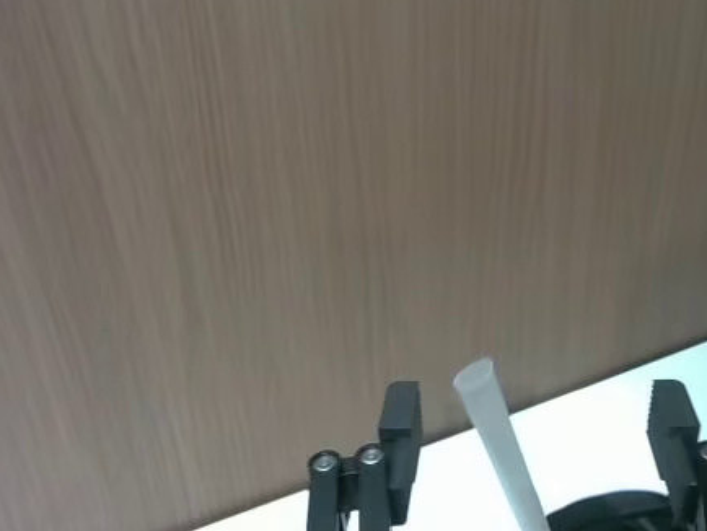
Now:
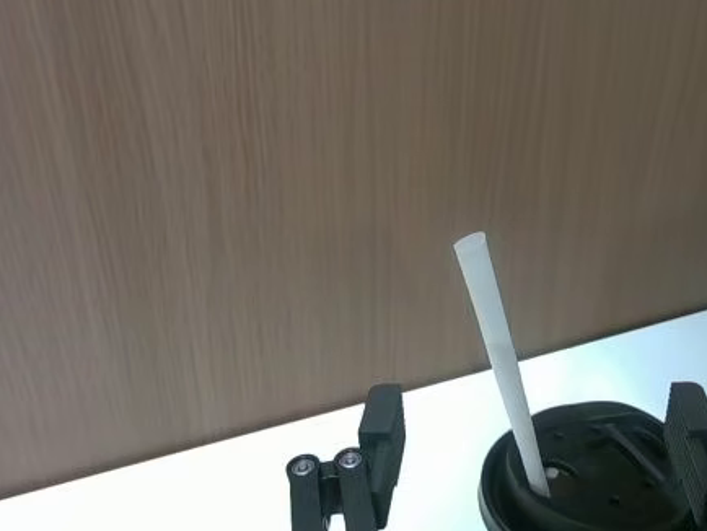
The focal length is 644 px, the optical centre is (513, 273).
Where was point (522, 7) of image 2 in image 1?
[517, 30]
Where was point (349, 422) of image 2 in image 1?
hidden
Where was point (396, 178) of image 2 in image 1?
[388, 226]
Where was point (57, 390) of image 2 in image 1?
[20, 491]
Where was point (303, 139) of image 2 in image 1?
[282, 193]
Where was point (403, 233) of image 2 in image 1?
[399, 285]
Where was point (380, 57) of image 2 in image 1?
[363, 97]
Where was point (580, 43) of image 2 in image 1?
[582, 64]
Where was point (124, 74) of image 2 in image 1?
[71, 139]
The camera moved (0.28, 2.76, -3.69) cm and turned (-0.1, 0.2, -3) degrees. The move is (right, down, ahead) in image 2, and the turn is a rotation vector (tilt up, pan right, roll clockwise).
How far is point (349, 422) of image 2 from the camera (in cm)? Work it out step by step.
In image 1: hidden, so can't triangulate
Depth by eye ≈ 43.0 cm
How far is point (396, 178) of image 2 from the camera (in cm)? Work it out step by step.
In image 1: (388, 226)
Lens distortion: small
With the camera's turn undone = (388, 226) rotated by (0.1, -0.2, 3) degrees = (388, 218)
Disparity in y = 218 - 178 = 40 px
Pixels from centre = 218 - 273 = -55 px
Depth = (focal length * move down - pixels from centre * move ahead) / disparity = (644 * 2.76 - (-55) * (-3.69)) / 40 = (1777.44 - 202.95) / 40 = 1574.49 / 40 = 39.4 cm
